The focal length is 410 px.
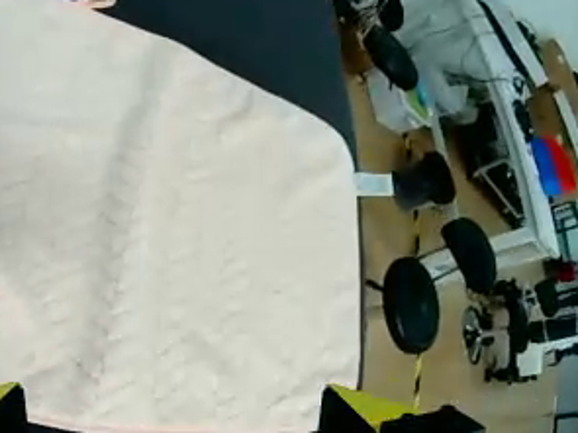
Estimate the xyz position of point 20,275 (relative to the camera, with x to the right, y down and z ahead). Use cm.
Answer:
(-17.0, 3.6, 22.1)

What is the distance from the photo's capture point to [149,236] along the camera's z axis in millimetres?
294

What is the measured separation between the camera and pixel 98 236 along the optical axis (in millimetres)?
268

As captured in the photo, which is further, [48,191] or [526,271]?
[526,271]

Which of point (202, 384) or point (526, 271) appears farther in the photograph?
point (526, 271)

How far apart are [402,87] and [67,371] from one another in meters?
1.486

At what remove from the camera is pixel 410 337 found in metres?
1.128

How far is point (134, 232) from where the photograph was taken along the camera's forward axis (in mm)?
287

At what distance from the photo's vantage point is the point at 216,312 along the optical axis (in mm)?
312

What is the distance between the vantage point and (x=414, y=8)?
2.213m

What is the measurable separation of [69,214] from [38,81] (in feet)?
0.398

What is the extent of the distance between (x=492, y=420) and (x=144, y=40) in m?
2.733

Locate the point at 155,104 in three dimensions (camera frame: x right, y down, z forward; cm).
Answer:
(-11.3, -10.1, 34.2)

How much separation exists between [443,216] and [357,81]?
33.01 inches

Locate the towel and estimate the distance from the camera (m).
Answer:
(14, 198), 0.235 m

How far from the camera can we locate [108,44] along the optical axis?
0.326 m

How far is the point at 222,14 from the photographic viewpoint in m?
0.444
